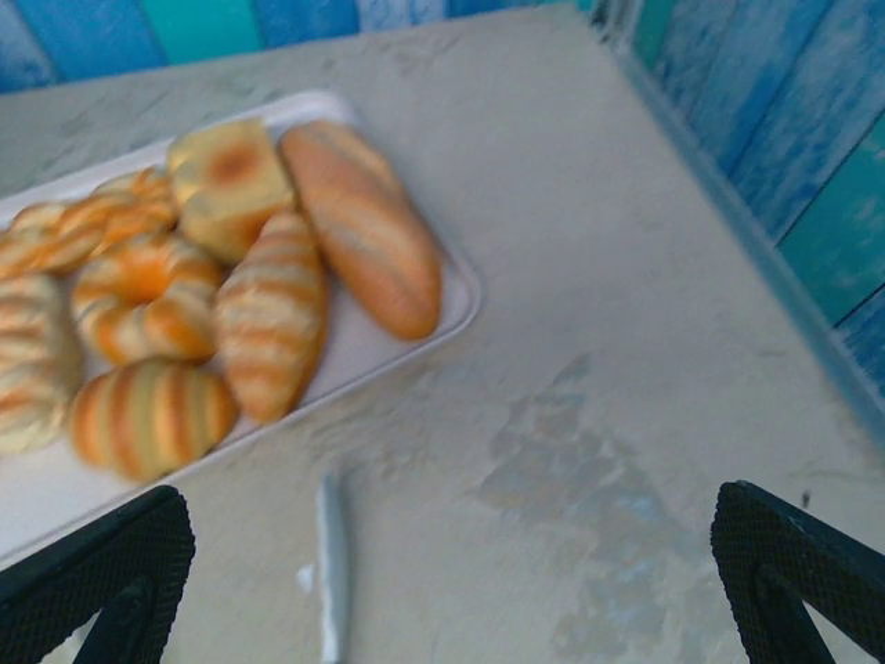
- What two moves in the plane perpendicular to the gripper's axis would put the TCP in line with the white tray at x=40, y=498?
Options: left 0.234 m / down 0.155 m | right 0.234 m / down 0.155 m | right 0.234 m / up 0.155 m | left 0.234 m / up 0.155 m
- left 0.234 m / down 0.155 m
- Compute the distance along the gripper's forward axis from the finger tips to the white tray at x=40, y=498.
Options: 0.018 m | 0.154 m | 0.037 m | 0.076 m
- 0.154 m
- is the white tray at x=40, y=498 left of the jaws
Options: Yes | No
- Yes
